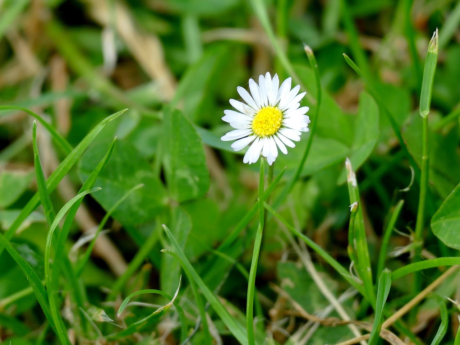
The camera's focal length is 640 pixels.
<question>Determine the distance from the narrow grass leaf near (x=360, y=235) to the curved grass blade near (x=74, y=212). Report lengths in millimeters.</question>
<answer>about 65 mm</answer>
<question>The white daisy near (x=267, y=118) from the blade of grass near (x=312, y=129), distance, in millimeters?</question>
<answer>about 13 mm</answer>
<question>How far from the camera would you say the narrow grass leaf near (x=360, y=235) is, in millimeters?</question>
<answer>about 145 mm</answer>
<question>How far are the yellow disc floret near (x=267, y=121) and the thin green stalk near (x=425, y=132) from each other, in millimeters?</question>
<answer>about 35 mm</answer>
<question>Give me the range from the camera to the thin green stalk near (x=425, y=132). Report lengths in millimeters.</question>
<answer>about 144 mm</answer>
